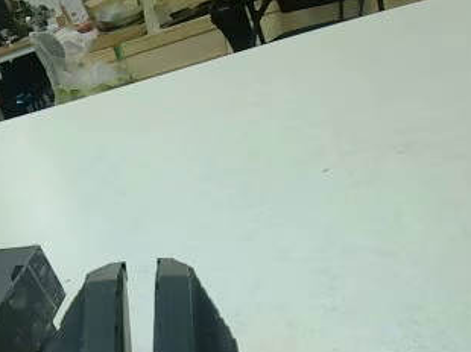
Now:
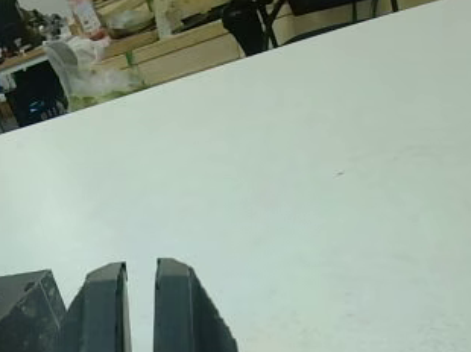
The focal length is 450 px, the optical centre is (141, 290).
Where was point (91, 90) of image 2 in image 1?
[79, 83]
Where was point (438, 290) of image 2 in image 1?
[419, 286]
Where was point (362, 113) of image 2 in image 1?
[348, 111]
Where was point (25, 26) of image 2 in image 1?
[11, 16]
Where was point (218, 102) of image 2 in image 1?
[206, 97]
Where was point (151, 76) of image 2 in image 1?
[139, 70]
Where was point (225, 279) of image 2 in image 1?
[213, 274]
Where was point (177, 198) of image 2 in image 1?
[165, 192]
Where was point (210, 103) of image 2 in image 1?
[198, 99]
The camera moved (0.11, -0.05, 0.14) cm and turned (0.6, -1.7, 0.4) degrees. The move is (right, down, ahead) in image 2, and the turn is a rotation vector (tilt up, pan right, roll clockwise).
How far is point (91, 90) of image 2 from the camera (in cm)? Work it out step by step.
Match in image 1: (79, 83)
Lens distortion: small
Without the rotation = (79, 83) rotated by (-0.6, 1.7, -0.4) degrees = (91, 90)
Disparity in x = 91 - 91 = 0 px, too small to triangulate
Depth by eye: about 266.3 cm
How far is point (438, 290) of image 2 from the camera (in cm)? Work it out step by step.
Match in image 1: (419, 286)
Lens distortion: small
Without the rotation = (419, 286) rotated by (-0.6, 1.7, -0.4) degrees = (438, 289)
Disparity in y = 289 - 290 = -1 px, too small to triangulate
Depth by eye: about 15.7 cm
